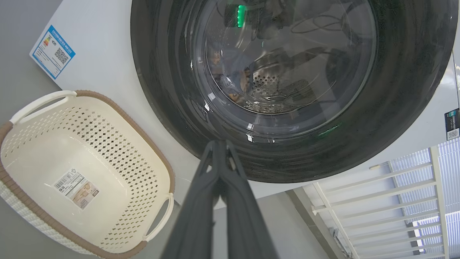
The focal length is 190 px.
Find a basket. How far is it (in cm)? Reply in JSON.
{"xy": [82, 174], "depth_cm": 42.2}
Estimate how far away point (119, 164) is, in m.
0.48
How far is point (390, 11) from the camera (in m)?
0.24
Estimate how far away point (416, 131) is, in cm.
33.5
